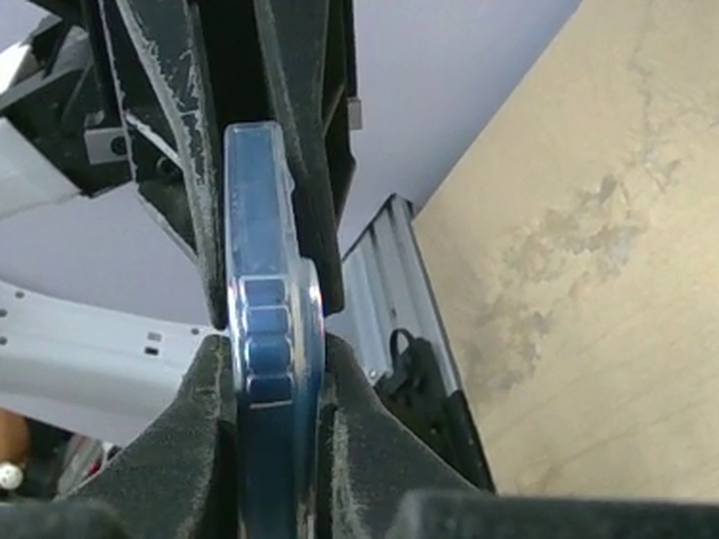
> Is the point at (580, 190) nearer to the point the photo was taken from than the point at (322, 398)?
no
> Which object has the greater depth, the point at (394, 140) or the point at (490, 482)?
point at (394, 140)
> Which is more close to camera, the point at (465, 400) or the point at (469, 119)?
point at (465, 400)
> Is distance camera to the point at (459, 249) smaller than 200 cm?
yes
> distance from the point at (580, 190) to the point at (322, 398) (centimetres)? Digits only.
48.9
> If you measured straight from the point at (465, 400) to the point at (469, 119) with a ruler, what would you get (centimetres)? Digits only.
28.1
